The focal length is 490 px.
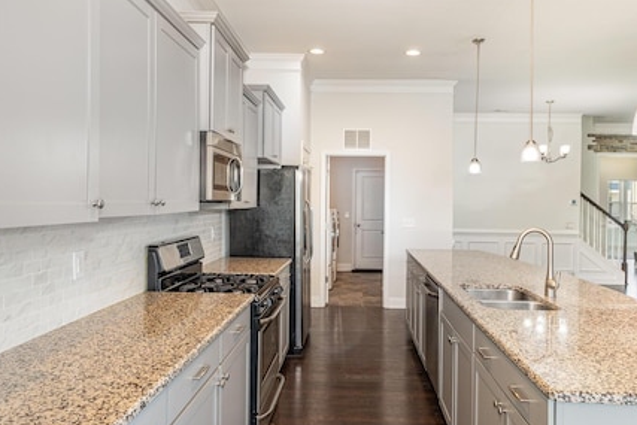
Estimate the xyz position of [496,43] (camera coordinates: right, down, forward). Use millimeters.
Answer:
(1706, -1618, 4597)

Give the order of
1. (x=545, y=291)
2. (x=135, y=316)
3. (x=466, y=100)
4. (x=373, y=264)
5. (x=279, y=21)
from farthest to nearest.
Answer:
(x=373, y=264), (x=466, y=100), (x=279, y=21), (x=545, y=291), (x=135, y=316)

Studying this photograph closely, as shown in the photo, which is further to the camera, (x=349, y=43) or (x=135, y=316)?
(x=349, y=43)

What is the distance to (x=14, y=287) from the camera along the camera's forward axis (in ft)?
5.74

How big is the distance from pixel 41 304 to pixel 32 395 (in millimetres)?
642

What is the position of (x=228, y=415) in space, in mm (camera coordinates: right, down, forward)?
(-399, 910, 2217)

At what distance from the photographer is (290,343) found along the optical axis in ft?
14.5

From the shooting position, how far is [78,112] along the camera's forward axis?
1.52 metres

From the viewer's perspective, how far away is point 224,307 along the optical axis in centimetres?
233

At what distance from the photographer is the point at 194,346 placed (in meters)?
1.74

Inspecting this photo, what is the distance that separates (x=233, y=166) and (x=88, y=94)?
1621 mm

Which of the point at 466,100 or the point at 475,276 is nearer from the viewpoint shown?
the point at 475,276

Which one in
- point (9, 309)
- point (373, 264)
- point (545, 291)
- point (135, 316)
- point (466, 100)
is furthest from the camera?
point (373, 264)

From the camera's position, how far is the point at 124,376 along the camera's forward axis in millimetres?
1455

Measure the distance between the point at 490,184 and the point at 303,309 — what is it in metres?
4.82

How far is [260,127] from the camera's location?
13.8ft

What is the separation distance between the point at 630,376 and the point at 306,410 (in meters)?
2.27

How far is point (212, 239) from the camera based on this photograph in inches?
160

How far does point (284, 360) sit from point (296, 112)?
8.33 ft

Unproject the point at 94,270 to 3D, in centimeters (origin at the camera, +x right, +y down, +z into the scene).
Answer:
(-102, 26, 227)

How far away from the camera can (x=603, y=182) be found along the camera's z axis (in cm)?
1133

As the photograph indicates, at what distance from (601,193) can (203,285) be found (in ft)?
36.9

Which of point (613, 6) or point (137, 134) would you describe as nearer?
point (137, 134)
